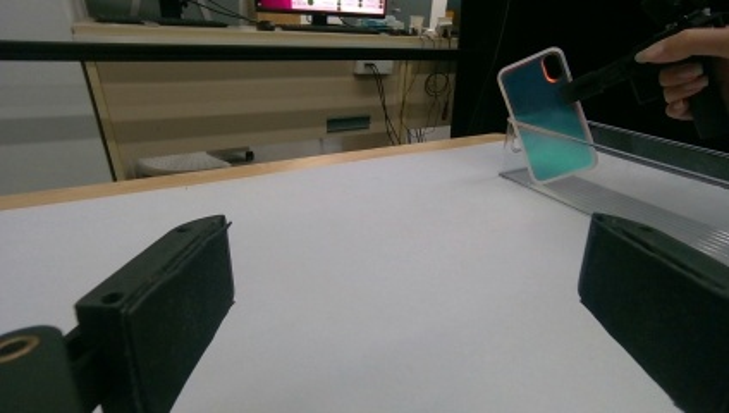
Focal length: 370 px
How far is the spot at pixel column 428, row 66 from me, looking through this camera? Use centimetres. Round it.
167 cm

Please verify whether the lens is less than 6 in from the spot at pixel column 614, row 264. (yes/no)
yes

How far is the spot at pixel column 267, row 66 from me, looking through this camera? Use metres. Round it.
1.36 m

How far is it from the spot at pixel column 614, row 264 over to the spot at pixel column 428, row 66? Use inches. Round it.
68 in

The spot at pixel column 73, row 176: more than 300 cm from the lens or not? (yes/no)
no

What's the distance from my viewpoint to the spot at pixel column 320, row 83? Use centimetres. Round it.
149 cm

